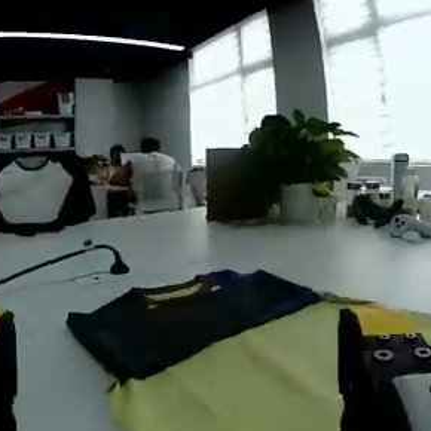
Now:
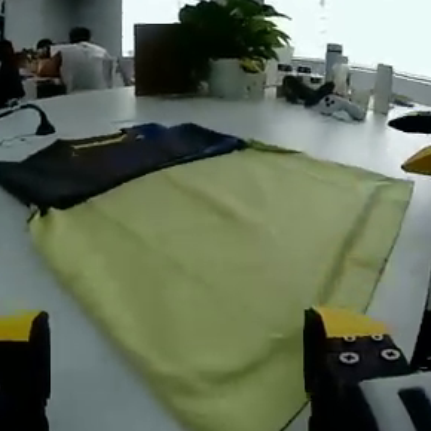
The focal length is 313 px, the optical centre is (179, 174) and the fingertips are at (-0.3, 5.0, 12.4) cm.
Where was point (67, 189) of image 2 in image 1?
[145, 358]
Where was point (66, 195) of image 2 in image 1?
[144, 365]
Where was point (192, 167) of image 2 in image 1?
[268, 331]
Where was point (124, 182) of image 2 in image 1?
[201, 348]
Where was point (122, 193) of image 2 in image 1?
[200, 362]
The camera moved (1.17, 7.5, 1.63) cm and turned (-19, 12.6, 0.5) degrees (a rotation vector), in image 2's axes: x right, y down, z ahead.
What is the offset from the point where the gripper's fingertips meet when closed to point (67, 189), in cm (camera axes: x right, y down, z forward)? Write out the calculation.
Same point in image 1: (145, 358)
Lens distortion: too large to triangulate
Depth by eye ≈ 29.3 cm
Right of the camera ≈ -11.0 cm
Down from the camera ≈ 1.4 cm
Offset = (right, down, depth) - fingertips = (-11.0, 1.4, 29.3) - (-0.3, 5.0, 12.4) = (-10.7, -3.6, 16.9) cm
Between the fingers? no
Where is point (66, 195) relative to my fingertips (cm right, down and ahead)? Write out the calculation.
Same point in image 1: (144, 365)
Lens distortion: too large to triangulate
Depth by eye ≈ 27.9 cm
Right of the camera ≈ -10.6 cm
Down from the camera ≈ 1.9 cm
Offset = (right, down, depth) - fingertips = (-10.6, 1.9, 27.9) - (-0.3, 5.0, 12.4) = (-10.3, -3.1, 15.5) cm
Between the fingers? no
